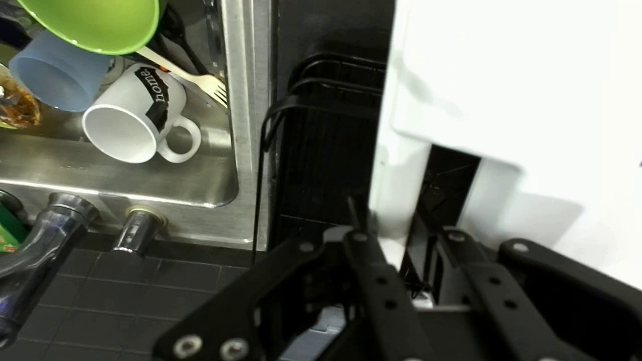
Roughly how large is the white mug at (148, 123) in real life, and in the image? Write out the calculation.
Real span ~ 12.4 cm
Edge pixels: (114, 158), (183, 89)
Apparent span = sqrt((183 - 114)**2 + (158 - 89)**2) = 98 px
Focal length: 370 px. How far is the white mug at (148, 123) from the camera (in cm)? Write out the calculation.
Depth = focal length * real span / apparent span = 370 * 12.4 / 98 = 46.8 cm
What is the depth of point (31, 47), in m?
0.403
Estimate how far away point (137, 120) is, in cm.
43.6
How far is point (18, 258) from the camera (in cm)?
44.4
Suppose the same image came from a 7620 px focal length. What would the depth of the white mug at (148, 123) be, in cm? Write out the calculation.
Depth = focal length * real span / apparent span = 7620 * 12.4 / 98 = 964.2 cm
